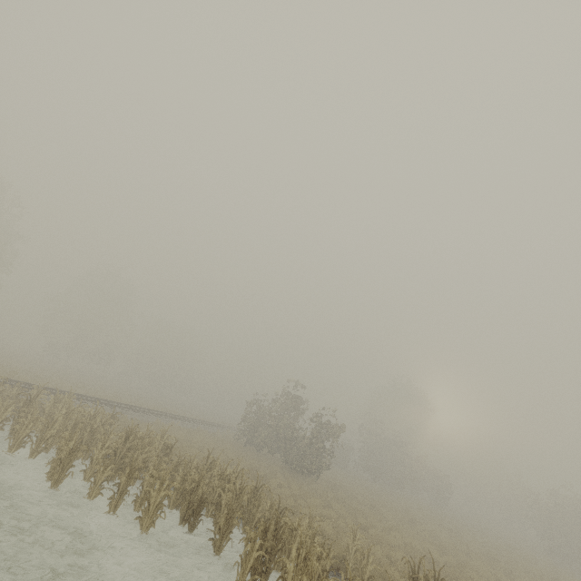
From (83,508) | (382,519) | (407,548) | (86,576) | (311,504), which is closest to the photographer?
(86,576)

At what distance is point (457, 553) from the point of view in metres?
15.3

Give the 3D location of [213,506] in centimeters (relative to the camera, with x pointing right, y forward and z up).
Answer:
(-276, 1045, -776)

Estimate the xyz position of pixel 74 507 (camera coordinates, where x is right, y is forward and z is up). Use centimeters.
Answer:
(-624, 841, -629)

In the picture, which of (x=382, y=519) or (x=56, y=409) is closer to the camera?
(x=56, y=409)

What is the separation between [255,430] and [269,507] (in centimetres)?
1916

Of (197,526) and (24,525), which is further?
(197,526)

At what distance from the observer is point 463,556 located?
15.3m

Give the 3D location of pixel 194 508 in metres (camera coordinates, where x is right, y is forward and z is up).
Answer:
(-3.03, 9.19, -6.90)

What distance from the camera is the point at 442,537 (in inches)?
711

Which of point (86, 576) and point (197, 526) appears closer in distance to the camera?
point (86, 576)

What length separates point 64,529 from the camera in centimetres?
736

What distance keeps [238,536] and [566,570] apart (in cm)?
3056

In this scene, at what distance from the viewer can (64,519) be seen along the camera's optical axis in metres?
7.74

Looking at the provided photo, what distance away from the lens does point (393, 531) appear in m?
15.7

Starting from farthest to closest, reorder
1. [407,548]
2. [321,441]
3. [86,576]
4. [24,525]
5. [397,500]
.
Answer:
[397,500] → [321,441] → [407,548] → [24,525] → [86,576]

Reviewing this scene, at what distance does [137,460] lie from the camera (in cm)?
1030

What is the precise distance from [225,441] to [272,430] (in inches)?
164
